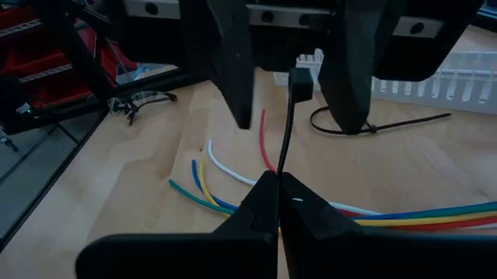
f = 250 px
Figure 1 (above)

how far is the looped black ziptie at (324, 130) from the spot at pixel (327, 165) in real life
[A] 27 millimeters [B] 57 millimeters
[B]

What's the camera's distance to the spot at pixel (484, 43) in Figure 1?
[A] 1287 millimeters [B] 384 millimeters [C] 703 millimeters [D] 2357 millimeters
[B]

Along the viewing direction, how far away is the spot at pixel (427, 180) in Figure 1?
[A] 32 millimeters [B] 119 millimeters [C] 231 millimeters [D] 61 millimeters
[C]

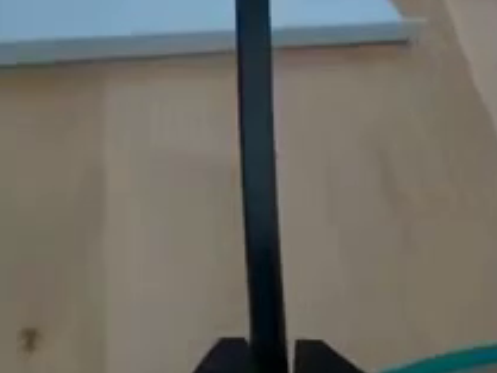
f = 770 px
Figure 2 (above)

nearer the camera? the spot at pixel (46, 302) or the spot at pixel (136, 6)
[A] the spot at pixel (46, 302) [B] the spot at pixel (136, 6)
[A]

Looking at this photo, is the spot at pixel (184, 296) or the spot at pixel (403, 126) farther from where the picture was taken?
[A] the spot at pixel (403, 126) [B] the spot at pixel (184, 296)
[A]

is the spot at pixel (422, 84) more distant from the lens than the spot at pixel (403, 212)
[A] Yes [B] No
[A]

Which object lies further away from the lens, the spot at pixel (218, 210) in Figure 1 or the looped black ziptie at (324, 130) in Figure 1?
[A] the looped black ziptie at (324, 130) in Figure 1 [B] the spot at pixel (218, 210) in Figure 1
[A]

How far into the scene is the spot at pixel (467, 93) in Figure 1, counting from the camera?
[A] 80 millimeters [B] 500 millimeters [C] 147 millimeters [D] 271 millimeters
[D]

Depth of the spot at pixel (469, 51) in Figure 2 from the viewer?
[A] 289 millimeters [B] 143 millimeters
[A]

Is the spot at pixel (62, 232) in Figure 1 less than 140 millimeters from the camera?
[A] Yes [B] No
[B]

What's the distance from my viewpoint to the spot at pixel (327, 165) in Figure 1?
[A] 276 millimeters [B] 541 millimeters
[A]

